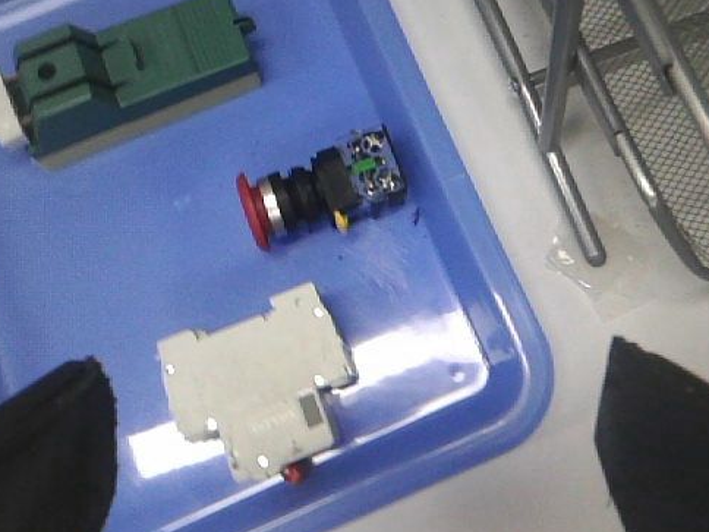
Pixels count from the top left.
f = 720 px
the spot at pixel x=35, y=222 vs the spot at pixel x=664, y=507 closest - the spot at pixel x=664, y=507
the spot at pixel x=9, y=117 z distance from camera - 32.7 centimeters
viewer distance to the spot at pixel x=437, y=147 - 32.5 centimeters
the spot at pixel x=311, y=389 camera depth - 29.9 centimeters
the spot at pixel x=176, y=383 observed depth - 30.2 centimeters
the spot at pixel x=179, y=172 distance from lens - 36.0 centimeters
